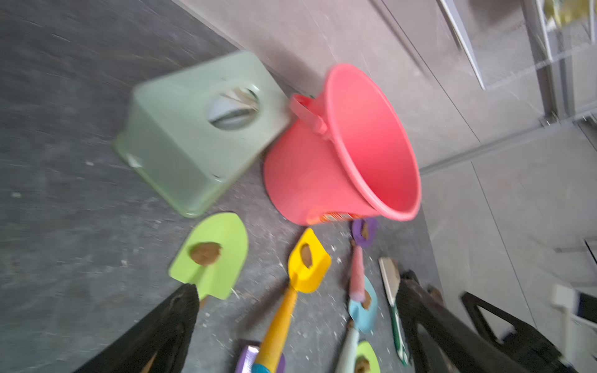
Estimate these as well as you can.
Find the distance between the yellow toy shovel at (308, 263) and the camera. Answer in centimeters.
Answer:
34.6 cm
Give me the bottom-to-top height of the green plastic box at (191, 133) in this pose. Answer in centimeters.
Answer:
10.0 cm
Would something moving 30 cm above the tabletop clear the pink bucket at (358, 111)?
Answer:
yes
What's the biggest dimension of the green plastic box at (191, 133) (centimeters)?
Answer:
20.4 cm
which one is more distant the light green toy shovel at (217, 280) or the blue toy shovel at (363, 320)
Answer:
the blue toy shovel
